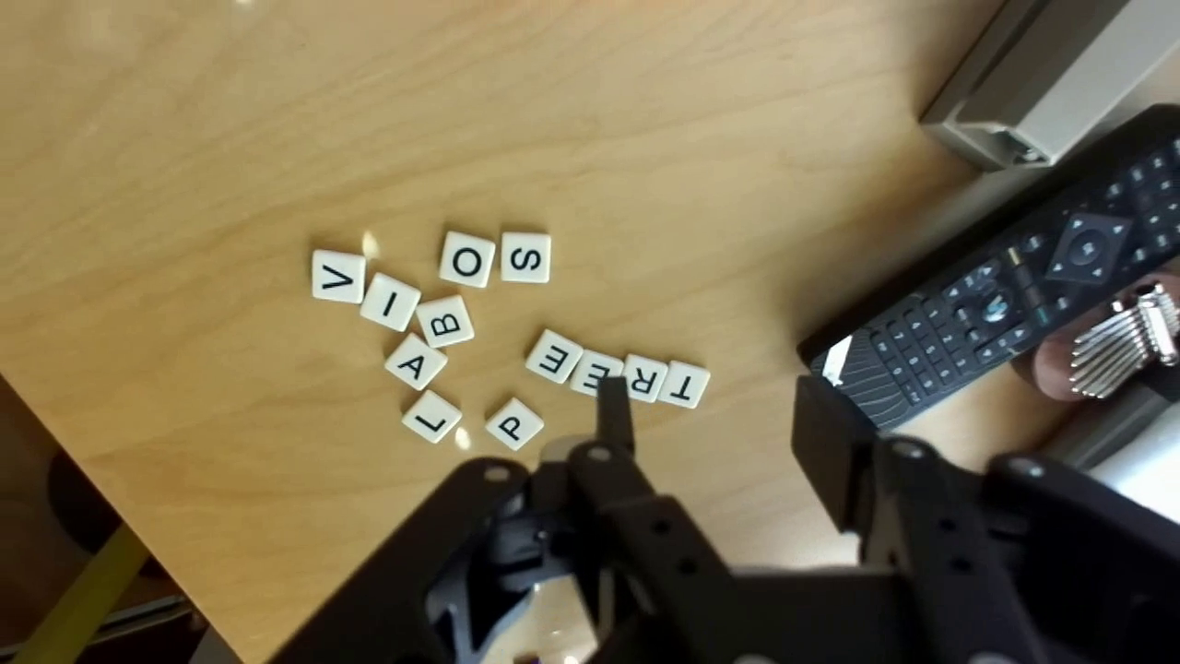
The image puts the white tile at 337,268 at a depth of 25 cm.
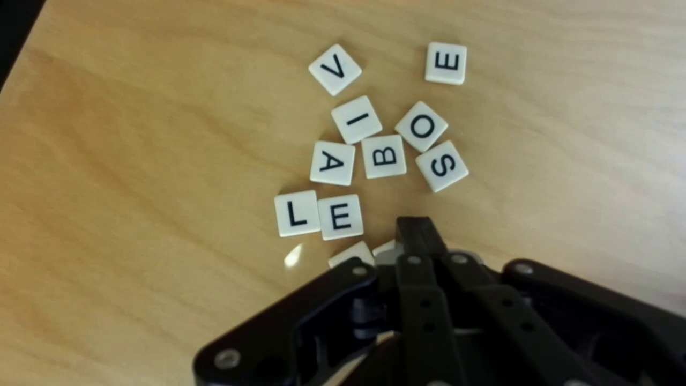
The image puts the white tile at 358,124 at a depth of 18 cm.
